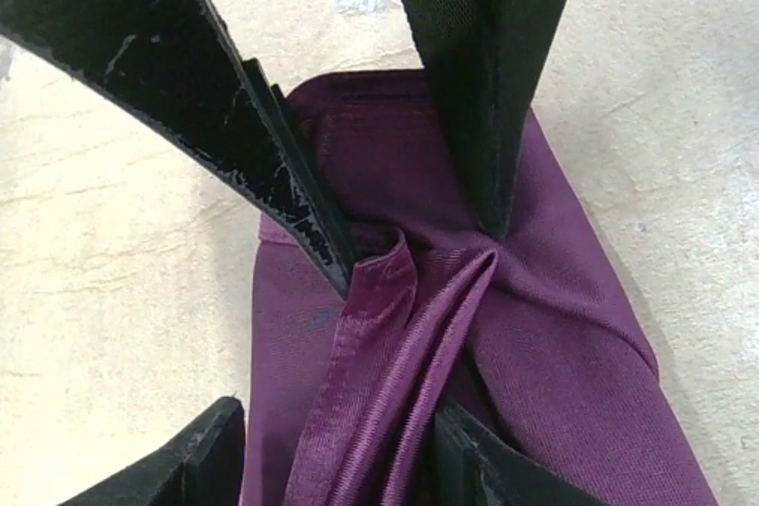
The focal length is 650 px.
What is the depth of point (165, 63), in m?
0.082
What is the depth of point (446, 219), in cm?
15.4
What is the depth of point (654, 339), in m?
0.141
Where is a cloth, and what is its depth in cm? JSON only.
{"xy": [490, 321], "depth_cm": 14.5}
